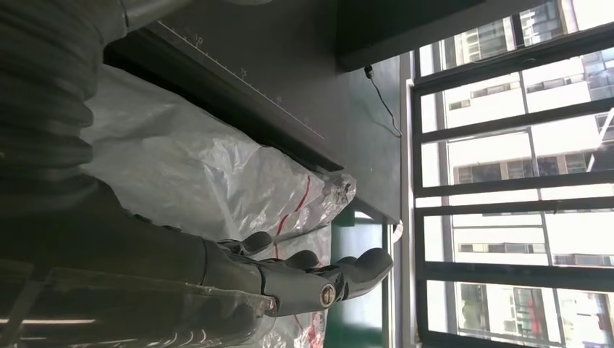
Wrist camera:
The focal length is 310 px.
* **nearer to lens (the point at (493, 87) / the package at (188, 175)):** The package at (188, 175)
